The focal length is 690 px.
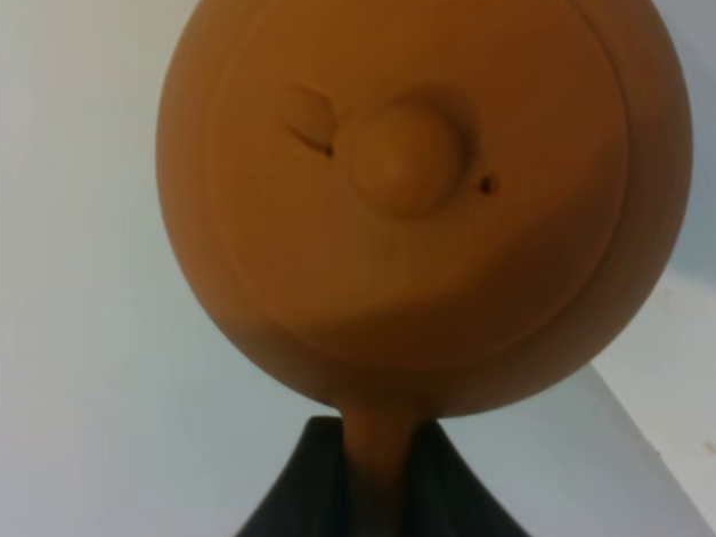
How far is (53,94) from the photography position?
265 mm

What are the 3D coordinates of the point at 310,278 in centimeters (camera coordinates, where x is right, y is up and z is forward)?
(-0.6, -0.1, 9.5)

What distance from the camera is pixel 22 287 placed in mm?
285

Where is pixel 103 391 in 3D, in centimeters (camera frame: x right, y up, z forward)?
(-11.0, -5.3, 30.1)

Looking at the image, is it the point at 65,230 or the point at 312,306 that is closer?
the point at 312,306

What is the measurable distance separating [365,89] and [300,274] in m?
0.026

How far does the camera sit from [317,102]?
92 millimetres

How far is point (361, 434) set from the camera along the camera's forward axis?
9.7 centimetres

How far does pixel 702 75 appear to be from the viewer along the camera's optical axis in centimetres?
16.9

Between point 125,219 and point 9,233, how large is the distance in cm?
4.6

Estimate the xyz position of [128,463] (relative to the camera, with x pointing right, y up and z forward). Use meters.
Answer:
(-0.103, -0.087, 0.312)

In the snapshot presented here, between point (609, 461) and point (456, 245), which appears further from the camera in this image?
point (609, 461)

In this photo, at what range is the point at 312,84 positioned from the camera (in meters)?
0.092

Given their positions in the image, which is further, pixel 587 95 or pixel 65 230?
pixel 65 230

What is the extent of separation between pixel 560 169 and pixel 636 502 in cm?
26.7

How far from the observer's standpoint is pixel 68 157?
270 mm

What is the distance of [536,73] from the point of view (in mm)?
91

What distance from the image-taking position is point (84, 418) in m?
0.305

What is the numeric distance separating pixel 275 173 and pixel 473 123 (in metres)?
0.027

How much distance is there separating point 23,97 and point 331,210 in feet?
0.715

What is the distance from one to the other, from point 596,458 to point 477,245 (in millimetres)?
253
